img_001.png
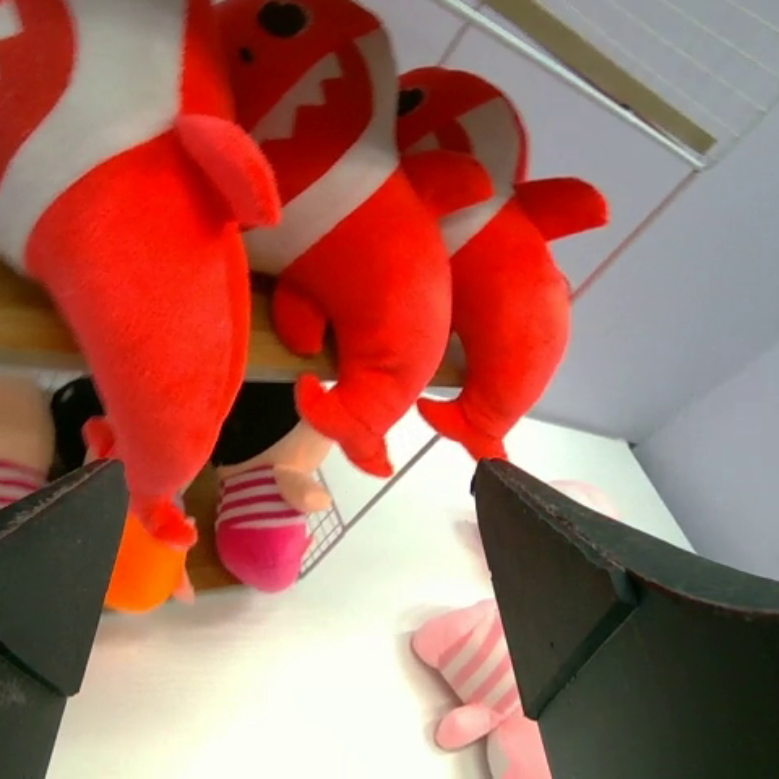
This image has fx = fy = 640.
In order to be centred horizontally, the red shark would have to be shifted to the right.
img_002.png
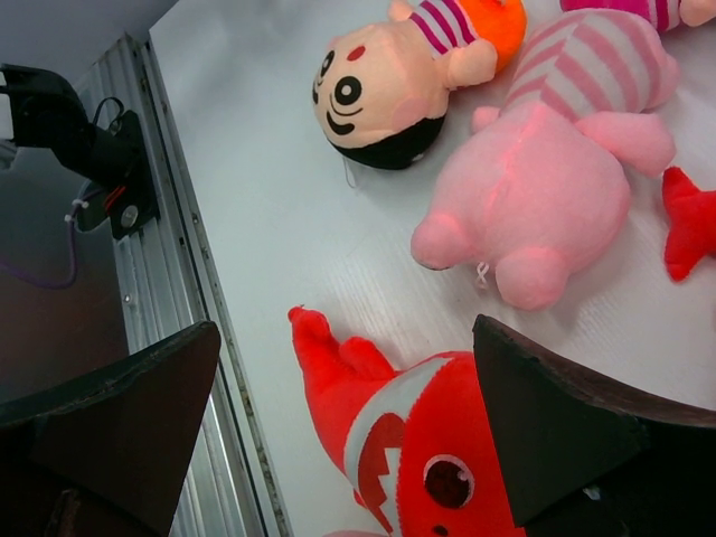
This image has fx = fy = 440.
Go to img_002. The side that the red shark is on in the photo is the right.
